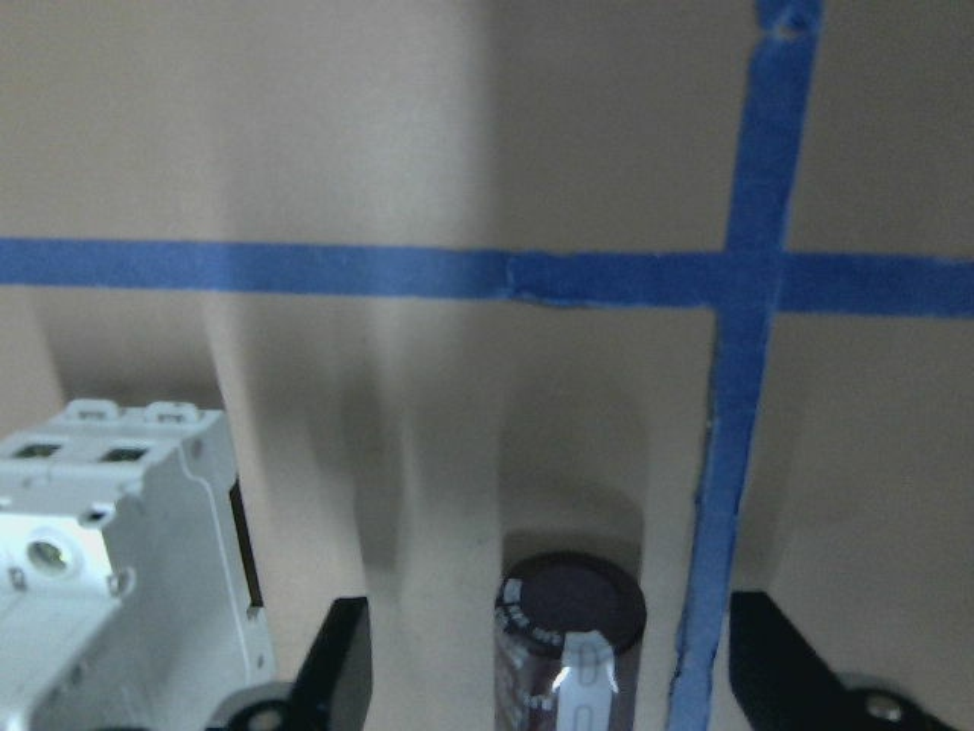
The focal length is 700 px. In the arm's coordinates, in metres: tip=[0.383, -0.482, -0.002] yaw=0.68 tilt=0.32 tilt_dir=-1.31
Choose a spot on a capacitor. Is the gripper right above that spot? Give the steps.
Capacitor: pixel (569, 612)
Spot straight below the gripper: (545, 620)
Error right in the picture ~ 0.006 m
Error up in the picture ~ 0.020 m
Picture right, in the arm's axes = (cos(yaw), sin(yaw)) = (cos(0.68), sin(0.68)) = (0.778, 0.629)
Picture up, in the arm's axes = (-sin(yaw), cos(yaw)) = (-0.629, 0.778)
Move = error right * picture right + error up * picture up = 0.006 * (0.778, 0.629) + 0.020 * (-0.629, 0.778) = (-0.008, 0.019) m
New position = tip + move = (0.383, -0.482) + (-0.008, 0.019) = (0.375, -0.463) m
Length of the move = sqrt((-0.008)**2 + 0.019**2) = 0.021 m
Lined up (within 0.02 m)? 0.021 >= 0.02, so no
